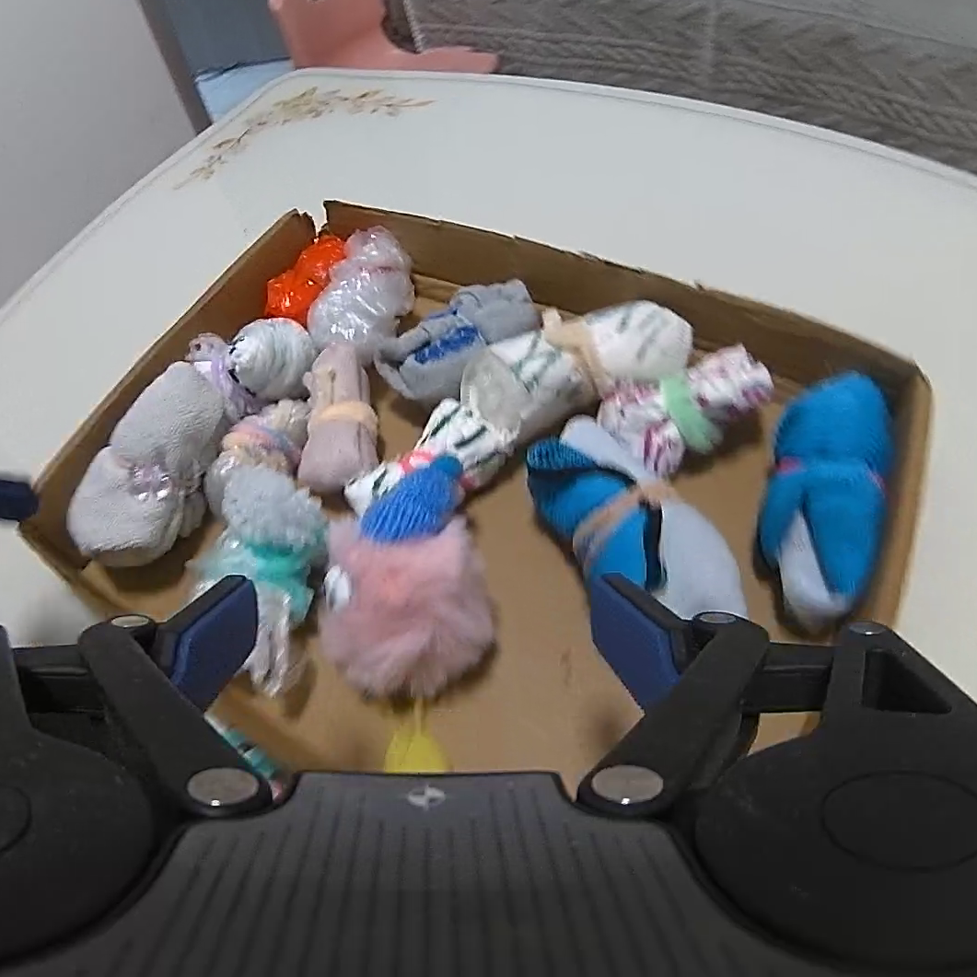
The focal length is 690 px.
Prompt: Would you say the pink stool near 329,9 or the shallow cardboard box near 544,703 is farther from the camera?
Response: The pink stool, by depth.

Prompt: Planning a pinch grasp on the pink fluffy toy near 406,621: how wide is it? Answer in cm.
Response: 5.2 cm wide.

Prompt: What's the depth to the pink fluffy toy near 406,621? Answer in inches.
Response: The depth is 8.0 in.

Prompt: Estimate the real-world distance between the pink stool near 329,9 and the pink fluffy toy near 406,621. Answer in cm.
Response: Around 113.5 cm, point to point.

